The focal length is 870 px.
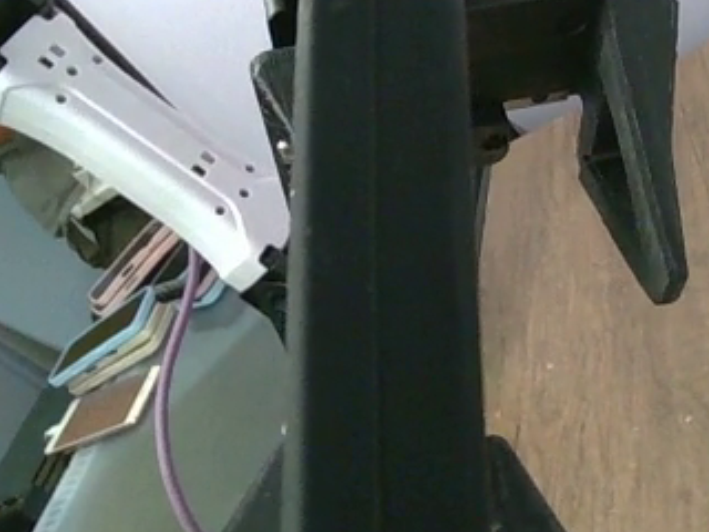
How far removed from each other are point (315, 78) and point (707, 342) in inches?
17.55

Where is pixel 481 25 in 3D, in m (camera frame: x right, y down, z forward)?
(0.034, -0.064, 0.226)

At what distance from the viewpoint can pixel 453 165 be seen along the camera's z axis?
59mm

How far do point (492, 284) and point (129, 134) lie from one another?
0.912 feet

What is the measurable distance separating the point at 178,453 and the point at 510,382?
0.35m

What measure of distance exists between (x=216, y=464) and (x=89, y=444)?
0.25 meters

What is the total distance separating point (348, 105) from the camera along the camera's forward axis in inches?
2.37

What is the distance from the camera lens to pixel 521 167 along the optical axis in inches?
28.10

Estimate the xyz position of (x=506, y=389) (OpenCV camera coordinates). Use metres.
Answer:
(0.095, 0.076, 0.547)

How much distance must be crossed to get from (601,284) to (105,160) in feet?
1.03

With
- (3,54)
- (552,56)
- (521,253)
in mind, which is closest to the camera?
(552,56)

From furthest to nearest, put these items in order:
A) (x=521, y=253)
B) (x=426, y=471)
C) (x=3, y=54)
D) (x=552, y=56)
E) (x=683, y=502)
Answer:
(x=521, y=253) > (x=3, y=54) > (x=683, y=502) > (x=552, y=56) > (x=426, y=471)

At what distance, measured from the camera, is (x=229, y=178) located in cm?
52.6

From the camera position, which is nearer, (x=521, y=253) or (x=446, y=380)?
(x=446, y=380)

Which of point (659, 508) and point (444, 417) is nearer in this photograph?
point (444, 417)

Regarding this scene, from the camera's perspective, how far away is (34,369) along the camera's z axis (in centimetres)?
365.8

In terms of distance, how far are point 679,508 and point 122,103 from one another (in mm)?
371

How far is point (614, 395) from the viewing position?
18.90 inches

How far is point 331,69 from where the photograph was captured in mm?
61

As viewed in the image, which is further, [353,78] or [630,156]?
[630,156]

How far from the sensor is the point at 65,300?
11.163ft

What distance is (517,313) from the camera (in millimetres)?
587

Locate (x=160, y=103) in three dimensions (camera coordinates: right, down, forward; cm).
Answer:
(-11.7, -9.9, 52.4)
